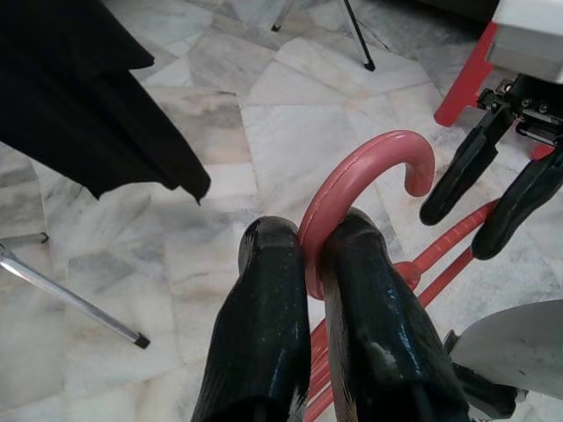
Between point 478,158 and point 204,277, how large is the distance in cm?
76.9

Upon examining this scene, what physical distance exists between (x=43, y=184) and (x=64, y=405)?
0.63 meters

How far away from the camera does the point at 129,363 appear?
80.1 cm

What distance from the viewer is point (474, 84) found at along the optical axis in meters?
0.94

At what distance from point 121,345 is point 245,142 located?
63.3cm

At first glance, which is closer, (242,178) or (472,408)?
(472,408)

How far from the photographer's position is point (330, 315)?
0.07 meters

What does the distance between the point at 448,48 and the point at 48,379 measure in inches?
59.43

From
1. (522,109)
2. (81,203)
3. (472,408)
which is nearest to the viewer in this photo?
(522,109)

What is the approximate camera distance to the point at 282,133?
107.6 centimetres

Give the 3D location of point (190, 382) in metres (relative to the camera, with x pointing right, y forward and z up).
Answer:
(-0.210, 0.773, -0.387)

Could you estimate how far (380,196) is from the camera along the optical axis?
96.1 centimetres

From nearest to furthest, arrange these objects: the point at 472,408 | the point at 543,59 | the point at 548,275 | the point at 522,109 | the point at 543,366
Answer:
the point at 543,59 → the point at 522,109 → the point at 543,366 → the point at 472,408 → the point at 548,275

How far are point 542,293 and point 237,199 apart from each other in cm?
78.3

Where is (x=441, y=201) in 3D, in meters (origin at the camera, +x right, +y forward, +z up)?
(0.099, 0.224, 0.004)

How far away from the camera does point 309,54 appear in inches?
48.57

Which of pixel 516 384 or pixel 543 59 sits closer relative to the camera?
pixel 543 59

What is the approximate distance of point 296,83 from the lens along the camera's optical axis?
1.17 m

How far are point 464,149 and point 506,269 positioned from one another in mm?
780

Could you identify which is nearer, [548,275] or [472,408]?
[472,408]

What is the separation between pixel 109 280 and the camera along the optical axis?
2.944 ft

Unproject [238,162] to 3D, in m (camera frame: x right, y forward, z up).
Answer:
(-0.137, 1.036, 0.135)

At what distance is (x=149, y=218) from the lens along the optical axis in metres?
0.97
